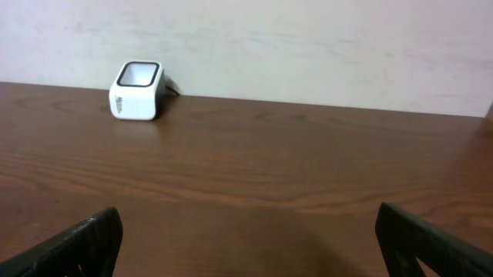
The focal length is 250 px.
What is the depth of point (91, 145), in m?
0.414
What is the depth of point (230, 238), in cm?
27.6
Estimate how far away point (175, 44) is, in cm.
54.1
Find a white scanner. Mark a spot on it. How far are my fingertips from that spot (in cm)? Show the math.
Where the fingertips would meet: pixel (243, 229), depth ≈ 9.5 cm
White scanner: pixel (138, 91), depth ≈ 46.5 cm
Ahead = object depth - fingertip depth = 46.5 - 9.5 = 37.0 cm
Right of the fingertips ≈ -19.8 cm
Down from the fingertips ≈ -12.1 cm
Distance = sqrt(ahead^2 + right^2 + down^2) = sqrt(37.0^2 + (-19.8)^2 + (-12.1)^2) = 43.7 cm
